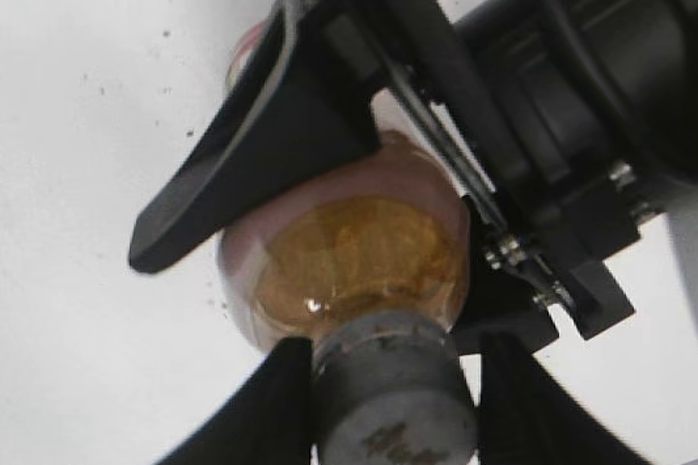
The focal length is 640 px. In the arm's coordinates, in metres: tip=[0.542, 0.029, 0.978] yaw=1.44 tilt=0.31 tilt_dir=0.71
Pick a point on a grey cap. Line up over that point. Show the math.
Grey cap: at (396, 413)
Where the gripper would land: (400, 385)
Error right in the picture ≈ -0.004 m
Error up in the picture ≈ 0.006 m (measured in the arm's xy plane; from this camera angle, the point appears below the landing spot)
Picture right, in the arm's axes = (cos(yaw), sin(yaw)) = (cos(1.44), sin(1.44)) = (0.130, 0.991)
Picture up, in the arm's axes = (-sin(yaw), cos(yaw)) = (-0.991, 0.130)
Move = error right * picture right + error up * picture up = -0.004 * (0.130, 0.991) + 0.006 * (-0.991, 0.130) = (-0.006, -0.003) m
Goal = tip + move = (0.542, 0.029) + (-0.006, -0.003) = (0.536, 0.026) m
Distance to move = sqrt((-0.006)^2 + (-0.003)^2) = 0.007 m
Lined up to begin with (within 0.02 m)? 0.007 < 0.02, so yes
